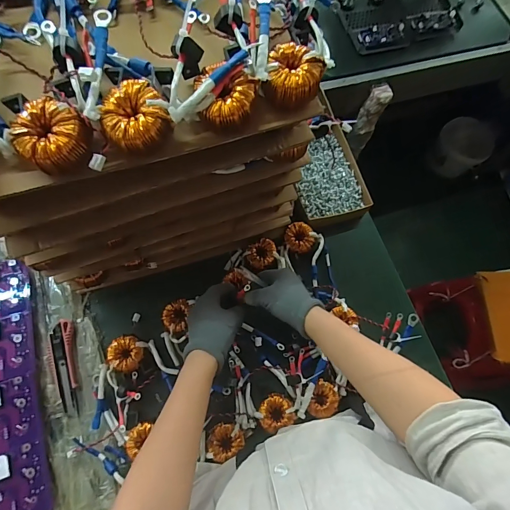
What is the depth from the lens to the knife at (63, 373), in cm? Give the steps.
Edges: (63, 319), (68, 415)
Actual span parallel to the image plane ≈ 16.1 cm
Span in pixels = √((68 - 63)² + (415 - 319)²) = 96 px
Focal length ≈ 340 px
Depth = focal length · actual span / span in pixels = 340 · 16.1 / 96 = 57.0 cm
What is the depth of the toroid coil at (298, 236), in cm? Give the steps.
Edges: (300, 221), (300, 254)
Actual span parallel to the image plane ≈ 6.2 cm
Span in pixels = 254 - 221 = 33 px
Depth = focal length · actual span / span in pixels = 340 · 6.2 / 33 = 63.9 cm
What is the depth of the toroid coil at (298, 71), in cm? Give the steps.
Edges: (292, 41), (292, 109)
Actual span parallel to the image plane ≈ 6.9 cm
Span in pixels = 109 - 41 = 68 px
Depth = focal length · actual span / span in pixels = 340 · 6.9 / 68 = 34.5 cm
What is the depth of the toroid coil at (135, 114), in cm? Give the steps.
Edges: (135, 79), (135, 153)
Actual span parallel to the image plane ≈ 6.7 cm
Span in pixels = 153 - 79 = 74 px
Depth = focal length · actual span / span in pixels = 340 · 6.7 / 74 = 30.8 cm
